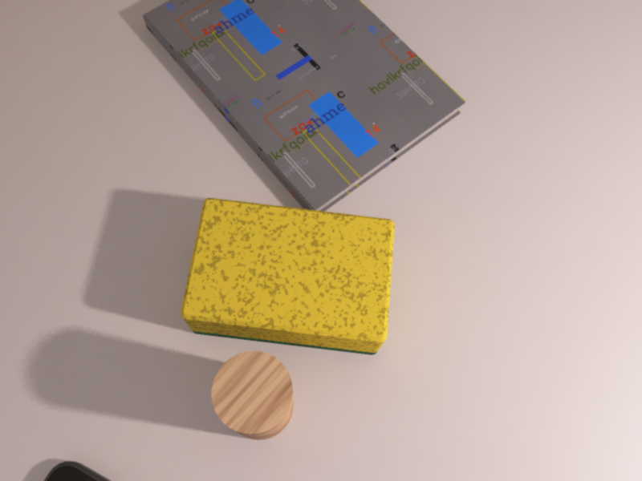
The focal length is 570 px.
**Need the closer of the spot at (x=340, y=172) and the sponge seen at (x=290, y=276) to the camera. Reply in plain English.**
That would be the sponge seen at (x=290, y=276).

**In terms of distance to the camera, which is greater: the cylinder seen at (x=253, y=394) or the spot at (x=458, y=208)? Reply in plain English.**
the spot at (x=458, y=208)

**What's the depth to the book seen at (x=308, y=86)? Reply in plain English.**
Looks like 14.9 inches.

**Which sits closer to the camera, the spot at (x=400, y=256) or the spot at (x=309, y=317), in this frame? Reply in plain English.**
The spot at (x=309, y=317), it seems.

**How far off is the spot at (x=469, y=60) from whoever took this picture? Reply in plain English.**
Estimated at 16.1 inches.

